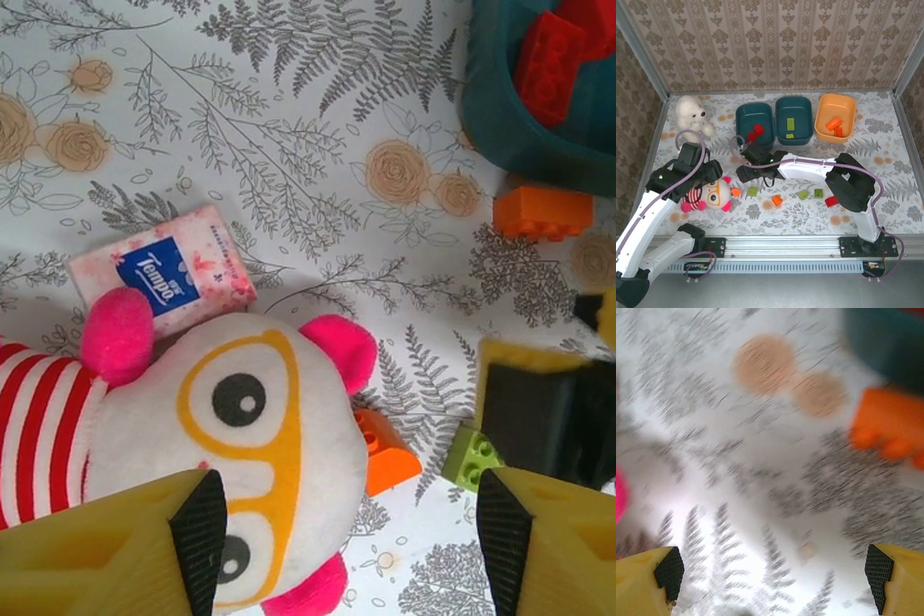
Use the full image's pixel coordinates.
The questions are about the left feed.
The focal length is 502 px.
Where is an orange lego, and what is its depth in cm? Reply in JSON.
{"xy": [543, 212], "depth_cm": 28.5}
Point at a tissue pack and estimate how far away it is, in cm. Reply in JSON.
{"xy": [162, 274], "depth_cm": 23.5}
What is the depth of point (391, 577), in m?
0.28
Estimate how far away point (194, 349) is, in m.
0.20
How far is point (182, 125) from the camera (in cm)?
27.2
